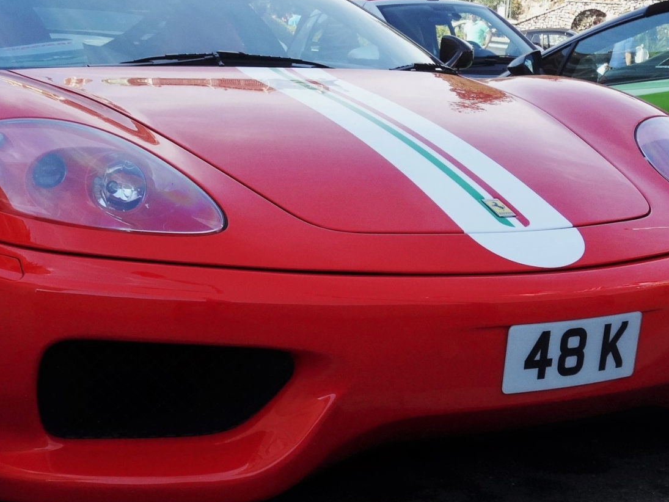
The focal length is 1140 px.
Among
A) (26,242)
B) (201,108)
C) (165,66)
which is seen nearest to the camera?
(26,242)

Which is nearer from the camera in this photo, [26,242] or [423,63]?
[26,242]

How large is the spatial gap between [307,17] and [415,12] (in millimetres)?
5260

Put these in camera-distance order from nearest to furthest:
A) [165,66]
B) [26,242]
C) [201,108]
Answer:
[26,242] → [201,108] → [165,66]

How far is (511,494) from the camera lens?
98.2 inches

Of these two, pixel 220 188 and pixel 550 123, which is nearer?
pixel 220 188

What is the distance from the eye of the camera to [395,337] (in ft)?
6.26

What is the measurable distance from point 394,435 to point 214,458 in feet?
1.04

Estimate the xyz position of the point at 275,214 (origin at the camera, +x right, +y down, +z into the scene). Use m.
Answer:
(-0.11, -0.07, 2.02)

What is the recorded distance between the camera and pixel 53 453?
75.8 inches

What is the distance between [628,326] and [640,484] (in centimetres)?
60

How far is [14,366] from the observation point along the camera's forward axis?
1.88m

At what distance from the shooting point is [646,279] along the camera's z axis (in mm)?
2139

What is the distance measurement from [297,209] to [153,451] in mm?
489

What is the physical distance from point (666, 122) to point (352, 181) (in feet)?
3.42

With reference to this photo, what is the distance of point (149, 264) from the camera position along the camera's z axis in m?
1.89

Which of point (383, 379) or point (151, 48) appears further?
point (151, 48)

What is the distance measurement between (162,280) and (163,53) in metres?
1.18

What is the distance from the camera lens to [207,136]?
2224 millimetres

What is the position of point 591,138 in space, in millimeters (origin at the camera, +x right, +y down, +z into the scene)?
(591, -261, 2634)

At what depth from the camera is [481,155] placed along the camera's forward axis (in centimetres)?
238

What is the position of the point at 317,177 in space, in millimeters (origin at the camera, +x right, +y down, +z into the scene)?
(-32, -139, 2145)

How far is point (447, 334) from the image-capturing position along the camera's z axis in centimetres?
193
